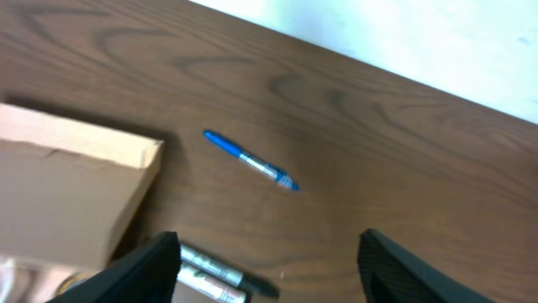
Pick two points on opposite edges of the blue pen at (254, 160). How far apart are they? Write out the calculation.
True size ≈ 14.5 cm
Edge pixels: (205, 130), (299, 188)
Size in pixels = √((299 − 205)² + (188 − 130)²) = 110 px
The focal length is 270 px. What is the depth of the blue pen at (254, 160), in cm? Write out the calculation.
Depth = focal length × true size ÷ size in pixels = 270 × 14.5 ÷ 110 = 35.6 cm
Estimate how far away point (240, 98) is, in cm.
38.1
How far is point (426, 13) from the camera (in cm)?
36.1
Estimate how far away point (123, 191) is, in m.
0.28
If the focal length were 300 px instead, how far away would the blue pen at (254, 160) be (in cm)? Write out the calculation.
Depth = focal length × true size ÷ size in pixels = 300 × 14.5 ÷ 110 = 39.5 cm
